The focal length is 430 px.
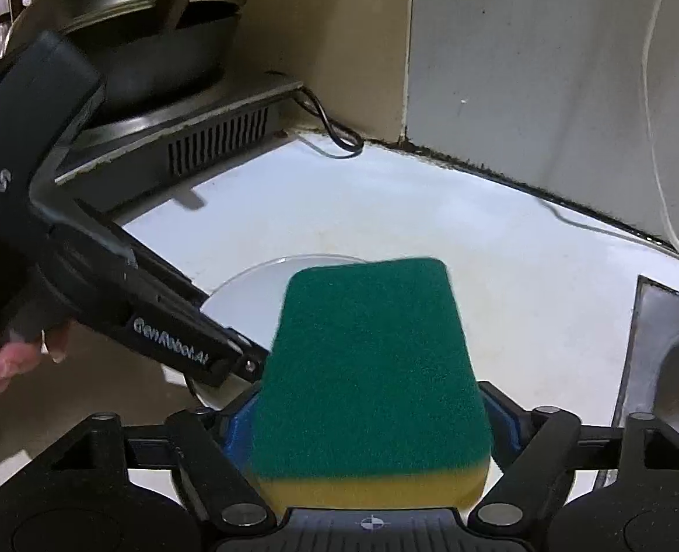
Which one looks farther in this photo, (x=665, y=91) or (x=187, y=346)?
(x=665, y=91)

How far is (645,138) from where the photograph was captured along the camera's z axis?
1.064ft

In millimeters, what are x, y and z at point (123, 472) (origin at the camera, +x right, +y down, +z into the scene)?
(-38, 34, 64)

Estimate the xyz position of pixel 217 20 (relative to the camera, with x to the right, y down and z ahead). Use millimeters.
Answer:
(-122, -245, 359)

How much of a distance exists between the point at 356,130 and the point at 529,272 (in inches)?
11.78

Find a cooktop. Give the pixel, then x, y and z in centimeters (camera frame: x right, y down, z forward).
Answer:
(168,137), at (-15.8, -12.6, 36.6)

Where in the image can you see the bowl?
(250, 294)

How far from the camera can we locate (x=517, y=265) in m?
0.338

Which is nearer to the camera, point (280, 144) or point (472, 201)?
point (472, 201)

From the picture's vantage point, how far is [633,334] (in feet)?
0.899

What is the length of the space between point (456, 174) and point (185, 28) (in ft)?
1.044

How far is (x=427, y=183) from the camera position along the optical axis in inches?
17.53

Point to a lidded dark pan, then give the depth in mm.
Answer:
[139, 44], 303 mm

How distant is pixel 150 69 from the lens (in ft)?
1.086

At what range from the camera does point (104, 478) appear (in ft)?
0.200

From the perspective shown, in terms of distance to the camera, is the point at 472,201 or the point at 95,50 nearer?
the point at 95,50

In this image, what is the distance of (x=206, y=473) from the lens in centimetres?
6.8

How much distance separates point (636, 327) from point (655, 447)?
0.269 m

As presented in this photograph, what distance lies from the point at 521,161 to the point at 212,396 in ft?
1.285

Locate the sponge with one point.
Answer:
(373, 364)

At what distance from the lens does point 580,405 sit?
0.755ft
